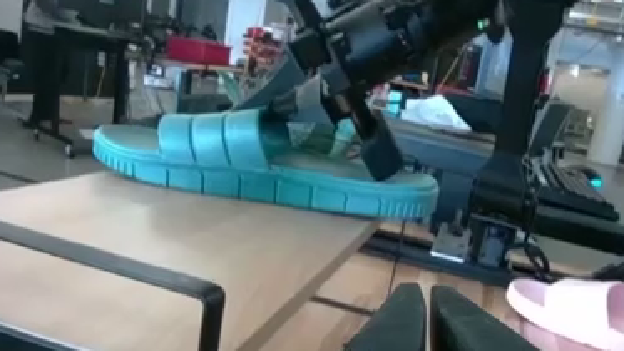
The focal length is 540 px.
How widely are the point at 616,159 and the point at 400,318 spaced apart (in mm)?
4055

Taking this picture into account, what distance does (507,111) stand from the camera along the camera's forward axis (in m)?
0.64

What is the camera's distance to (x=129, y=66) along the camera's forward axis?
388.6 cm

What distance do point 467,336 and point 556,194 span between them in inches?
37.96

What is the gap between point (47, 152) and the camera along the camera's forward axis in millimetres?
3322

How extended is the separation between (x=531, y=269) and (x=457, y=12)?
470 millimetres

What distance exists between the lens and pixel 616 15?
12.300 feet

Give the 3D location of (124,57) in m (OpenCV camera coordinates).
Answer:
(-1.221, -0.771, 3.802)

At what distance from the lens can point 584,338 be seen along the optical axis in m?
0.52

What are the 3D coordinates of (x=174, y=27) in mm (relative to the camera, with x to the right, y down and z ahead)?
(-918, -1001, 3896)

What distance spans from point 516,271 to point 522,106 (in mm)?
233

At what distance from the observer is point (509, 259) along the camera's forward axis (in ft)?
2.34

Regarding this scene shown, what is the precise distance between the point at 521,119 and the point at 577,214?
1.354 ft

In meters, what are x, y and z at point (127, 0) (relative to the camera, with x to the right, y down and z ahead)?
(-1.162, -1.113, 3.706)

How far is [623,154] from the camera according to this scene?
3.54 m

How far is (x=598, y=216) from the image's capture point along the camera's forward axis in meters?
0.95

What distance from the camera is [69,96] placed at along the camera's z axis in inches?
153.65

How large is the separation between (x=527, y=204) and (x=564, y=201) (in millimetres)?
327
